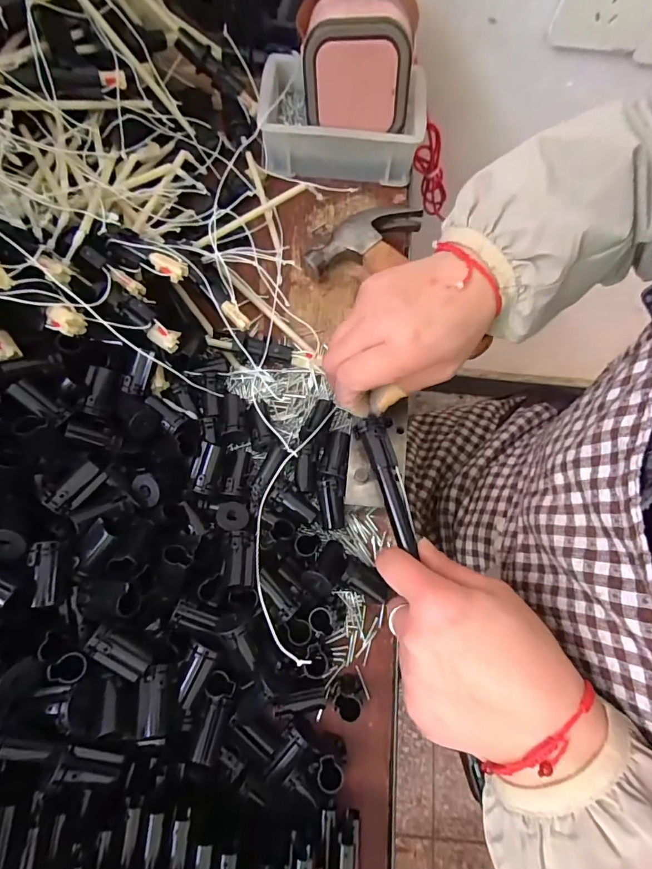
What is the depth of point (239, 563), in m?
0.267
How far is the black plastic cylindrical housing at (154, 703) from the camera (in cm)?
24.4
